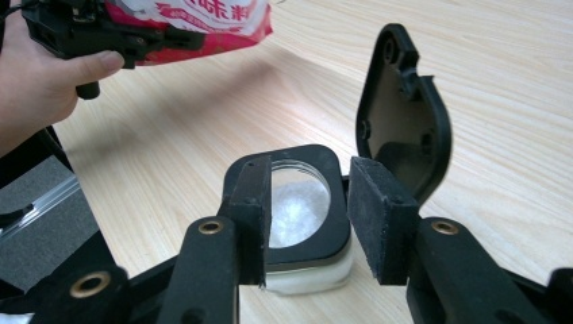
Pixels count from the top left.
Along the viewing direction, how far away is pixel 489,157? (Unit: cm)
roughly 24.4 centimeters
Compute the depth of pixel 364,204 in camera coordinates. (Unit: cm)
roughly 9.0 centimeters
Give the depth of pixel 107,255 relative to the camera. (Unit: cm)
roughly 37.1 centimeters
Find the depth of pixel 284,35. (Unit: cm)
roughly 41.0 centimeters
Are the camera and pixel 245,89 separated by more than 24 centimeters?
yes
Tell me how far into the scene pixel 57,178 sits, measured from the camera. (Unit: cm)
roughly 130.4 centimeters
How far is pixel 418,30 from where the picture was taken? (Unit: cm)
roughly 35.6 centimeters
